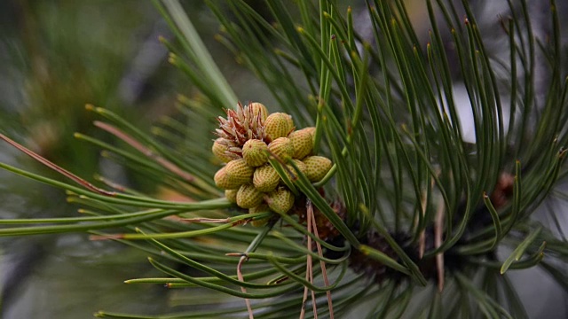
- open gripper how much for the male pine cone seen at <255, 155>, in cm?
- My estimate is 3.2 cm.
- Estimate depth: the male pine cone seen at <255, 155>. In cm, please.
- About 26.7 cm.
